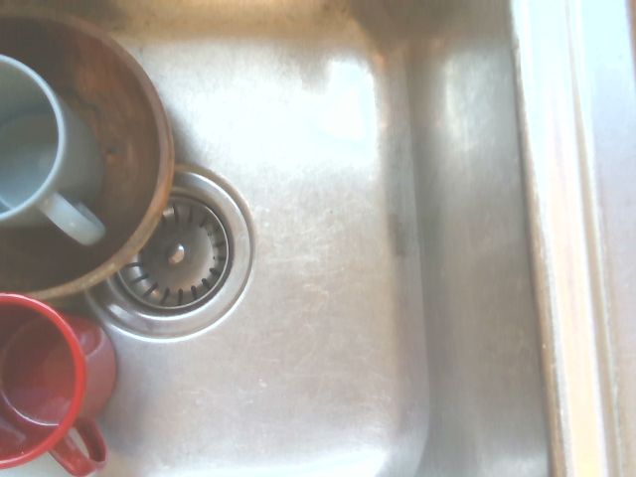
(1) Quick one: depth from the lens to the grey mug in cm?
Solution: 38.8 cm, roughly.
